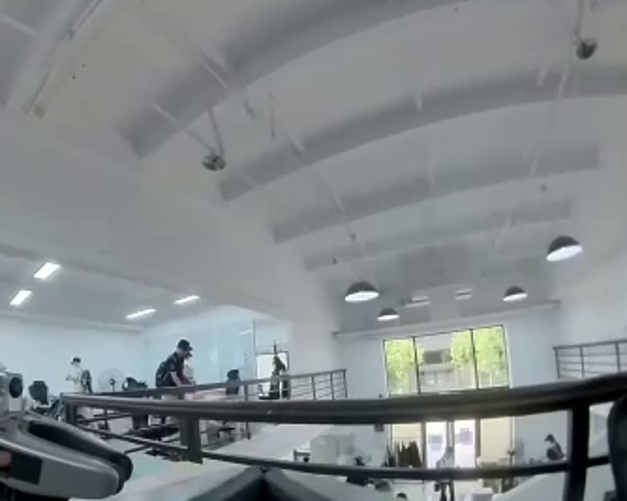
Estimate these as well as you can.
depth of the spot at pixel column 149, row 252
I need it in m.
Around 2.88 m.
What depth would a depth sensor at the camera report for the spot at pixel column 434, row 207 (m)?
Looks like 5.00 m.
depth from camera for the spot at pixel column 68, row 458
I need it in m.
I'd estimate 0.11 m.
